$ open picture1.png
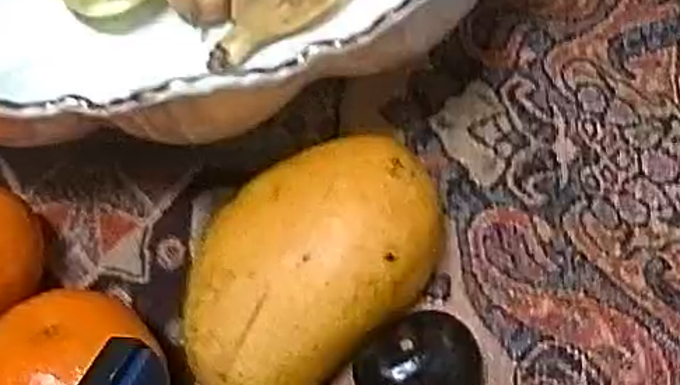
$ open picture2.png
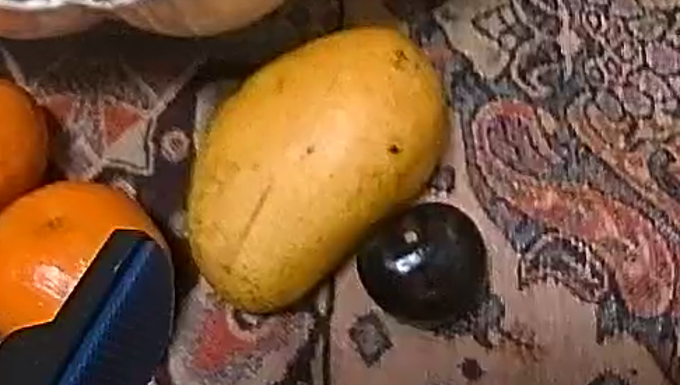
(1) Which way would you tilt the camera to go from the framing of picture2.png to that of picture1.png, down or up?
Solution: up
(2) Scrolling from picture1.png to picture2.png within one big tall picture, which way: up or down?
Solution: down
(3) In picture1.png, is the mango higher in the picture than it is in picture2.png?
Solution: no
